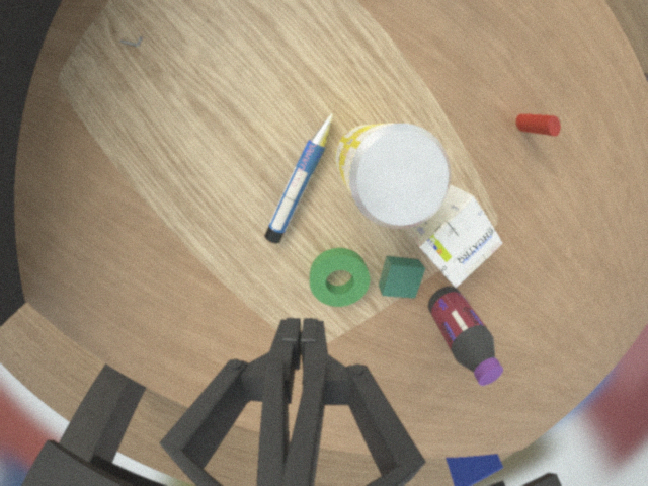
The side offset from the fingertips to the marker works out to 16 millimeters to the left.
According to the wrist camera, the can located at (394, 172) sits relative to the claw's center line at 67 millimeters up.
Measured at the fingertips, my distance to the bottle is 217 millimeters.
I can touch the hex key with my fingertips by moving 205 millimeters to the left, 219 millimeters up and 161 millimeters forward.
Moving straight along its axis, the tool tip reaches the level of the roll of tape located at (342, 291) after 168 millimeters.
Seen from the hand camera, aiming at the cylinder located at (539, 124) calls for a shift up.
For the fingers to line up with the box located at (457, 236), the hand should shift 129 millimeters to the right.
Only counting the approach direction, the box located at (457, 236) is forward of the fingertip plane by 113 millimeters.
